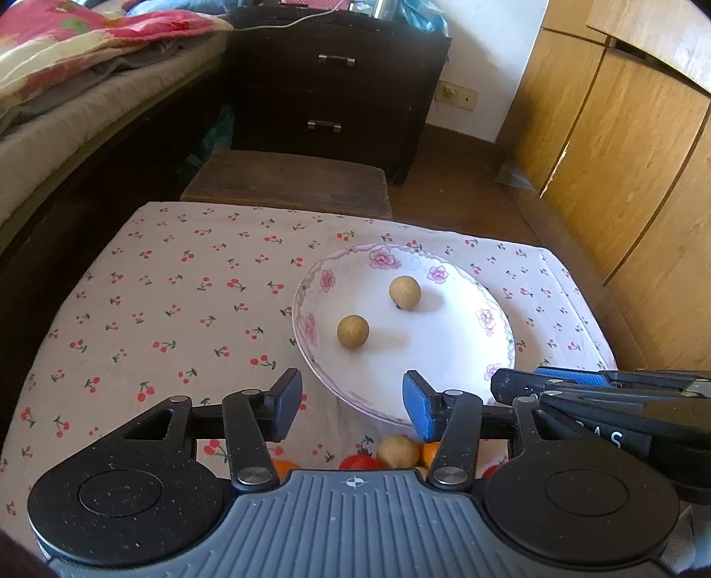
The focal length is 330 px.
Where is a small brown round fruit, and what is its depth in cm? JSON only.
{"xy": [354, 330], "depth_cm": 25.3}
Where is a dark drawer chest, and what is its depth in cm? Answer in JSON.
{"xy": [339, 85], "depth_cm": 74.7}
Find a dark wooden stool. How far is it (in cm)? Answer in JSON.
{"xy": [233, 177], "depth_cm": 41.7}
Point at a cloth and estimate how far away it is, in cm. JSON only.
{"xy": [183, 306], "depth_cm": 26.3}
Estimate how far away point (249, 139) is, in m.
0.840
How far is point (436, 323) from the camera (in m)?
0.298
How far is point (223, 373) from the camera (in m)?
0.229
